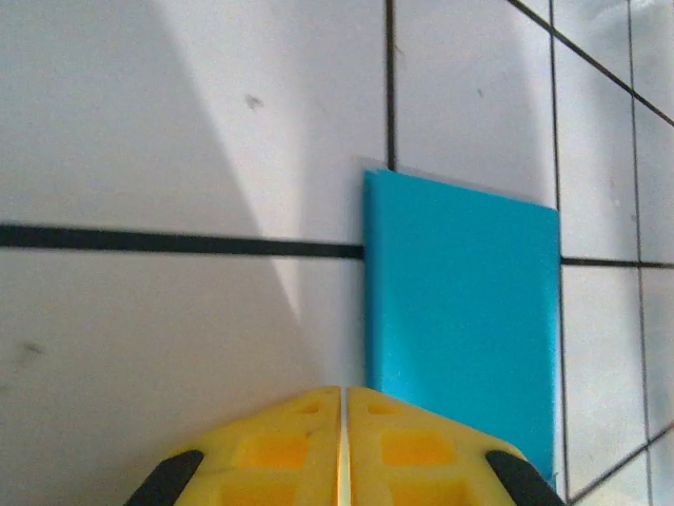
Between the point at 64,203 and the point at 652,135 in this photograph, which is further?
the point at 652,135

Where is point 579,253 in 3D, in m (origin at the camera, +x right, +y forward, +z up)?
(0.110, 0.185, 0.001)

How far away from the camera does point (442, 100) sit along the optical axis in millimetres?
129

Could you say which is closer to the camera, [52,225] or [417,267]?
[52,225]

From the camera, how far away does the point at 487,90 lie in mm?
145

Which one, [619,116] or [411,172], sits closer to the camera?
[411,172]

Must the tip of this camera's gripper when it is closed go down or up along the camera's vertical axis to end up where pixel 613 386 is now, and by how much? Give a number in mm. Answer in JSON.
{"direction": "down", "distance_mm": 30}

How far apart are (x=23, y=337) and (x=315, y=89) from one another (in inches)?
3.01

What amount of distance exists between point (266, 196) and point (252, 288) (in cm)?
2.0

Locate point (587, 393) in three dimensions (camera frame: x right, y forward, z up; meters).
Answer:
(0.113, 0.185, -0.062)

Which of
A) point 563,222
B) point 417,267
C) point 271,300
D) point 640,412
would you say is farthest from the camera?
point 640,412

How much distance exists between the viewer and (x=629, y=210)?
0.228 m

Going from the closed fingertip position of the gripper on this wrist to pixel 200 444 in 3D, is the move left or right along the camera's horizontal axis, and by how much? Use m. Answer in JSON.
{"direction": "left", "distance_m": 0.023}

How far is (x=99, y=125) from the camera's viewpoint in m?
0.071

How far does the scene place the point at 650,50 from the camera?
0.264m

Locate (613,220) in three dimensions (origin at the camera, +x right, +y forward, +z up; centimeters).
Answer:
(14.4, 21.3, 1.8)

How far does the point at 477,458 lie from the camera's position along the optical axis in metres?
0.063

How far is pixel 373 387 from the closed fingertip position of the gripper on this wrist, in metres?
0.013

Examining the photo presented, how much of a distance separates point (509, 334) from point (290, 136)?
9.7 centimetres

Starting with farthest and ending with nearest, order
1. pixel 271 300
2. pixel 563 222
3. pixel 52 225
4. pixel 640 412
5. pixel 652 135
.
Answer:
pixel 652 135 → pixel 640 412 → pixel 563 222 → pixel 271 300 → pixel 52 225

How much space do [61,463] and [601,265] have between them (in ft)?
0.729

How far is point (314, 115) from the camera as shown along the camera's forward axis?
99 mm

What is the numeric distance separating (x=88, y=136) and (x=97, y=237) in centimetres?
1.7

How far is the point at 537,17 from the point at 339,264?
14.8 cm

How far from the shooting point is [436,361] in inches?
4.54

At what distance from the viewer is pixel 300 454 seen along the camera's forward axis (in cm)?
7.3

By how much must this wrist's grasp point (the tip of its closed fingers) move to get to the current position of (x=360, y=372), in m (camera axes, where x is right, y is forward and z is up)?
(0.005, 0.010, 0.005)
